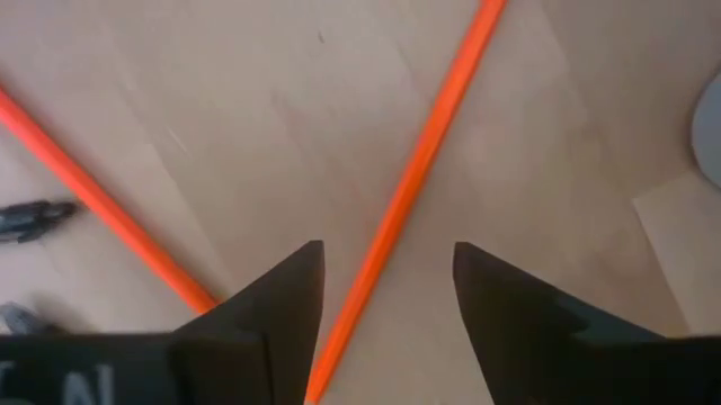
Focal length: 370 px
**Please state the horizontal and vertical adjustment that aligns the gripper's axis with the orange pencil located at x=479, y=34. In inches, please. Use signs: + is left and down.**
-1.1, -2.6

**Give the along-axis distance from the fingertip plane to the orange pencil located at x=479, y=34. In inches, please.**
1.4

